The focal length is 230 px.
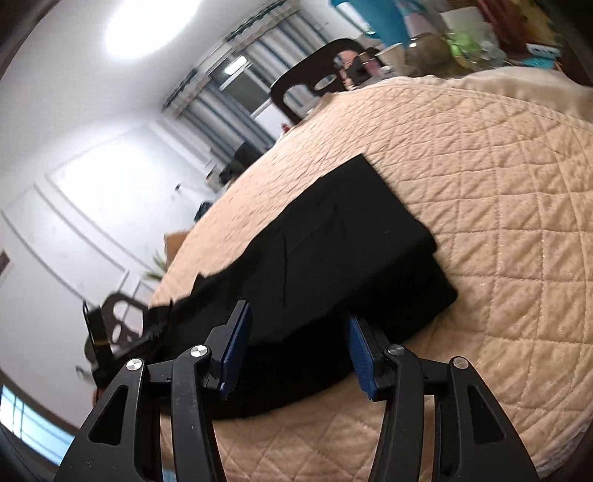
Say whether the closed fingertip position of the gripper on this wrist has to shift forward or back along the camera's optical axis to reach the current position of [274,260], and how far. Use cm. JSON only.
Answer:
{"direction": "forward", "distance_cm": 7.2}

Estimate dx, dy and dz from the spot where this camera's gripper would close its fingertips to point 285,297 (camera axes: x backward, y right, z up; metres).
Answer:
(-0.024, -0.007, 0.004)

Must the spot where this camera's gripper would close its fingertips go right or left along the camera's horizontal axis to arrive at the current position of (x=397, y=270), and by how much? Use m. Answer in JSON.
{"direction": "right", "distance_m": 0.048}

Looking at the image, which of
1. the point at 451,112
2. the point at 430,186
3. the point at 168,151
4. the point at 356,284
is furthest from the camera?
the point at 168,151

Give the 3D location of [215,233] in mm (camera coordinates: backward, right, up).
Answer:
(-514, -185, 38)

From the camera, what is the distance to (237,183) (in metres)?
0.73

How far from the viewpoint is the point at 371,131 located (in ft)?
0.92

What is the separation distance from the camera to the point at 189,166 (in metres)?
3.19

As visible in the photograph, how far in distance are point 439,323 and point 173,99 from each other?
4.87 meters

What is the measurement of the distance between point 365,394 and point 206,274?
348mm

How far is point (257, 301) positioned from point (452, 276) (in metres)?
0.14

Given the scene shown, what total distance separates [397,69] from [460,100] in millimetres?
310

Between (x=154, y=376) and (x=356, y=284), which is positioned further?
(x=356, y=284)

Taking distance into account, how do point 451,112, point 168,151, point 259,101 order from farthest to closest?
point 259,101 → point 168,151 → point 451,112

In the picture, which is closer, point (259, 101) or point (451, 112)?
point (451, 112)

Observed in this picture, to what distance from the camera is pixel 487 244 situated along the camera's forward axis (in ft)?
0.30

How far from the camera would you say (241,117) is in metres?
3.66

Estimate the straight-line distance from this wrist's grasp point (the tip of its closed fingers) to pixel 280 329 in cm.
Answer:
1.6

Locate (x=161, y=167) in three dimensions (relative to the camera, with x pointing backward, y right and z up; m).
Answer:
(-2.582, -1.822, 1.119)

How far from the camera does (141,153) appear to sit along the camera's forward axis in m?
2.34

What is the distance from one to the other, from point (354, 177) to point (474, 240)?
0.11 m

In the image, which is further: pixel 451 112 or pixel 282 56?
pixel 282 56

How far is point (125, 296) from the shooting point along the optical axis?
81.5cm

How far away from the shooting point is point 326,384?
0.374 ft

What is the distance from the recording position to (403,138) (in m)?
0.21

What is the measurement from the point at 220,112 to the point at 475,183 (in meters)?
4.52

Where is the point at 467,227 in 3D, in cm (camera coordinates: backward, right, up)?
(-10.9, 10.4, 1.3)
